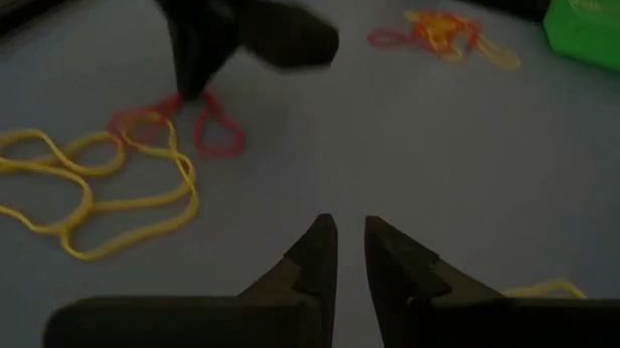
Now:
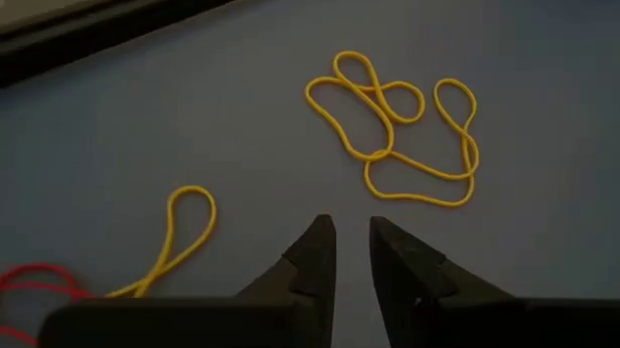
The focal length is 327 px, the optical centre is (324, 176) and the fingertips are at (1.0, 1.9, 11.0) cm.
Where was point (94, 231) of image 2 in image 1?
out of view
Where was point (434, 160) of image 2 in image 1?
[149, 190]
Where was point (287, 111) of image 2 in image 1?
out of view
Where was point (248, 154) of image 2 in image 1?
out of view
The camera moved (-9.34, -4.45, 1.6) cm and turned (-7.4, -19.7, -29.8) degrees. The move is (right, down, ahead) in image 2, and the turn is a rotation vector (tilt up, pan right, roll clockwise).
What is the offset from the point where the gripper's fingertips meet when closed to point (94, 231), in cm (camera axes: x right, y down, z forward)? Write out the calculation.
Match in image 1: out of view, so can't triangulate
Depth ≈ 15.5 cm
Right of the camera ≈ -11.1 cm
Down from the camera ≈ 2.7 cm
Offset = (right, down, depth) - fingertips = (-11.1, 2.7, 15.5) - (1.0, 1.9, 11.0) = (-12.1, 0.8, 4.5) cm
Would closing now pinch that exact spot? no
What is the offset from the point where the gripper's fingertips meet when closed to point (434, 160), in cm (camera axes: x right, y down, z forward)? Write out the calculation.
Match in image 1: (149, 190)
Lens distortion: small
Without the rotation = (149, 190) rotated by (7.4, 19.7, 29.8) degrees = (294, 96)
Shift in x = 294 - 434 = -140 px
Pixels from centre = 294 - 324 = -30 px
Depth = (focal length × move right - pixels from centre × move ahead) / shift = (327 × (-9.34) - (-30) × 1.6) / (-140) = (-3054.18 - (-48)) / (-140) = -3006.18 / (-140) = 21.5 cm
Right of the camera = (x - centre x) × depth / focal length = (434 - 324) × 21.5 / 327 = 7.2 cm
Down from the camera = (y - centre y) × depth / focal length = (160 - 176) × 21.5 / 327 = -1.1 cm
Offset = (right, down, depth) - fingertips = (7.2, -1.1, 21.5) - (1.0, 1.9, 11.0) = (6.2, -3.0, 10.5) cm
Would closing now pinch that exact spot? no
